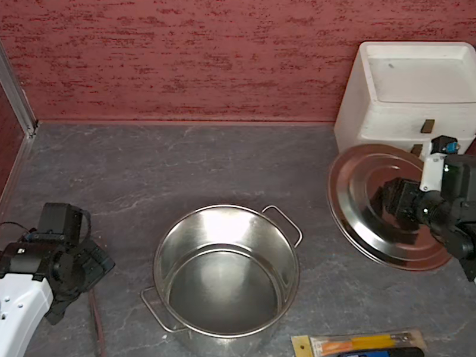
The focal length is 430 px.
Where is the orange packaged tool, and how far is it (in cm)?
(306, 348), 83.5 cm
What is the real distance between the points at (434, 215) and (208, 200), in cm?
55.6
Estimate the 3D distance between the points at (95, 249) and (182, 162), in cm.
44.2
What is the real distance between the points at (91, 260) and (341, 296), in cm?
52.6
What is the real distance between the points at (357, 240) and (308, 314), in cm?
23.8
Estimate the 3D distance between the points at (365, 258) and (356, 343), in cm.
22.0
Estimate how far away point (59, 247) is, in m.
0.572
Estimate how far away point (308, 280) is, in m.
0.936
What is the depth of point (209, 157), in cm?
115.5
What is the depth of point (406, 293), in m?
0.924
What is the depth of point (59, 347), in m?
0.844
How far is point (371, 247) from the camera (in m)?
0.750
